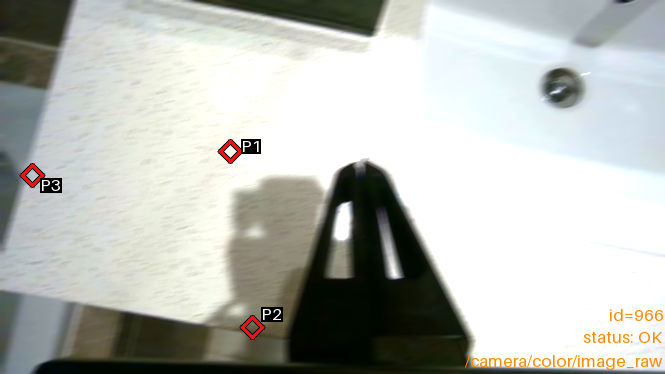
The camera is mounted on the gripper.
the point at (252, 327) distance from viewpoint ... 28.8 centimeters
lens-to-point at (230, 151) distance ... 30.0 centimeters
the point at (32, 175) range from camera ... 29.0 centimeters
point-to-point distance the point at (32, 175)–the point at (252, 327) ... 22.9 centimeters
